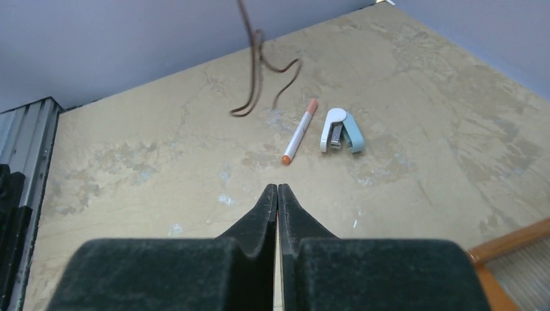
Would shifting the stapler at 340,126 to the right be the way to align it with the stationary gripper? (yes/no) -> no
Is the direct distance between the pen at 304,122 and the gripper's fingertips over 50 cm? (yes/no) -> no
